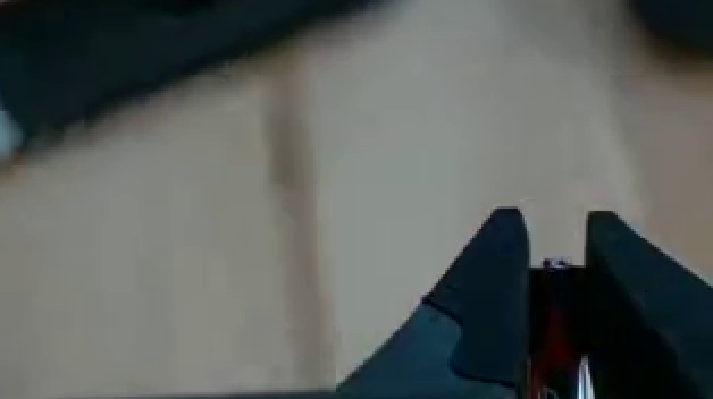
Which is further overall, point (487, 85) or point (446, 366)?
point (487, 85)

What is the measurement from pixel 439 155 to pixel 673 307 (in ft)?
0.371

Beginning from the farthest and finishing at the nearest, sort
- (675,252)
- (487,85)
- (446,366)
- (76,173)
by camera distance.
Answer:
(76,173), (487,85), (675,252), (446,366)

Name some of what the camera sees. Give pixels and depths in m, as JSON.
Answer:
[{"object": "battery", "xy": [555, 391], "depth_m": 0.089}, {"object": "remote", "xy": [146, 19], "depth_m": 0.194}]

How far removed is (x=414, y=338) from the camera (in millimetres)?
71

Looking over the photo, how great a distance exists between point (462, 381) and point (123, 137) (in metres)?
0.162

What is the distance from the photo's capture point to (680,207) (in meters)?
0.162

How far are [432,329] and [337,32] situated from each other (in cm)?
13.8

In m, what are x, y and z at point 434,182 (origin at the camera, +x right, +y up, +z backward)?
(0.019, 0.004, -0.180)

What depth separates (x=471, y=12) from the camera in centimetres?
18.9

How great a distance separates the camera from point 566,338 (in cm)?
8.9

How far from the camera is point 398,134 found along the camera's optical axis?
0.609ft

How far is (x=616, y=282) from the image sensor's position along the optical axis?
0.078m

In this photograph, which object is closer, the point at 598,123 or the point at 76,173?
the point at 598,123

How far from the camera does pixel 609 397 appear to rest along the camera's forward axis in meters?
0.076

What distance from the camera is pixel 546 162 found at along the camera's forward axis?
173 mm

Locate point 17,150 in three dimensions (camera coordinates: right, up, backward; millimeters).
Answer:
(-84, 13, -205)

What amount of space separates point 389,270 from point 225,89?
0.218 feet
